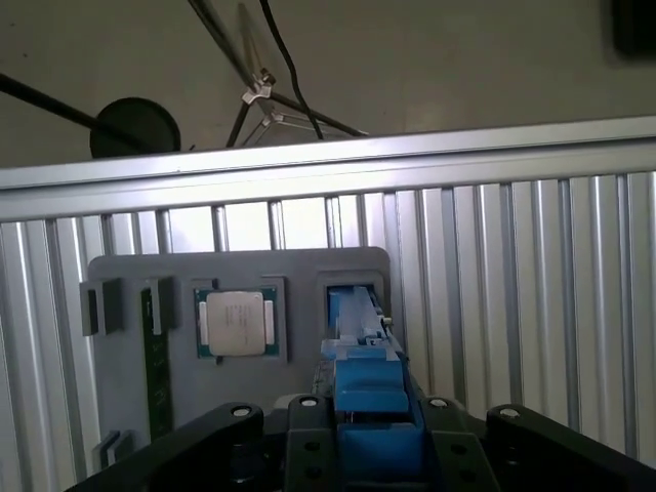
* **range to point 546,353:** 28.0cm
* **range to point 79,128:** 109.3cm
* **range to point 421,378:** 28.1cm
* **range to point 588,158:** 27.3cm
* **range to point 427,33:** 106.6cm
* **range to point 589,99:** 107.0cm
